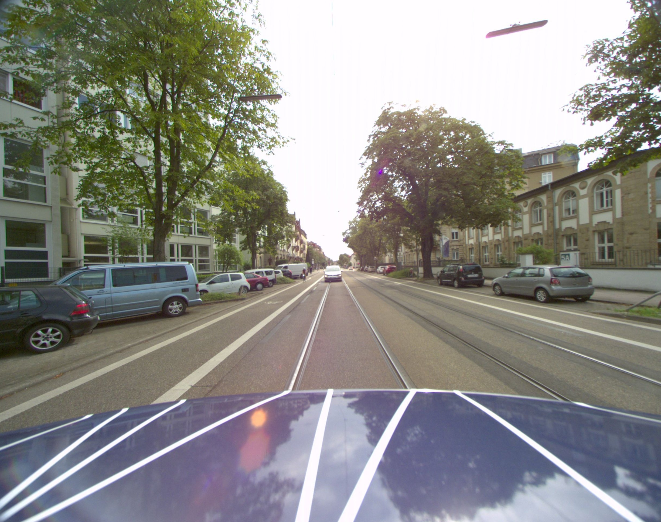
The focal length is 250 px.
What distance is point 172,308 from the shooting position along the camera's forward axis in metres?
8.48

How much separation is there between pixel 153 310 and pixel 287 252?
57601mm

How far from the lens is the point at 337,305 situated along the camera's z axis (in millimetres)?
10468

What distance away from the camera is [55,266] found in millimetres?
12302

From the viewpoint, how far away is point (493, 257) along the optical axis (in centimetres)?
2925

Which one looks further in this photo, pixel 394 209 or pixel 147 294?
pixel 394 209

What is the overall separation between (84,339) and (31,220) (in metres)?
11.1

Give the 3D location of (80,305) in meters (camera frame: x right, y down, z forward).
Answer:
(-5.80, 1.04, 5.68)

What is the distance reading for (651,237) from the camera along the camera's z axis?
15.1 meters

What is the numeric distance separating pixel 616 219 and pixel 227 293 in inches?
1010

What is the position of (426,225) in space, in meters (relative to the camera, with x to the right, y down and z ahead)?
(8.38, -3.06, 21.43)

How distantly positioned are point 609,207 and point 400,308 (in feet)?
62.5

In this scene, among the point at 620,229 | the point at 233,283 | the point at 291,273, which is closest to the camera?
the point at 233,283

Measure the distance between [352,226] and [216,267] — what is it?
151 ft

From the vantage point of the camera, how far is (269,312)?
371 inches

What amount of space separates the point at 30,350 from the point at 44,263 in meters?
10.7

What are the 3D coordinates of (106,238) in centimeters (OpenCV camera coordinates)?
(-1576, -154, 1730)

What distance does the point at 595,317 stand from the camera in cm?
735

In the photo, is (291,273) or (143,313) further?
(291,273)

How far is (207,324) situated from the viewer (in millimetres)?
7905

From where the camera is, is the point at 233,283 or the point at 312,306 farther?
the point at 233,283

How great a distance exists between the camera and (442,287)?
679 inches

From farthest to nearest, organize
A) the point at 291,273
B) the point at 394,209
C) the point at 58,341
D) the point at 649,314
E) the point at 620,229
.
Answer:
the point at 291,273
the point at 394,209
the point at 620,229
the point at 649,314
the point at 58,341
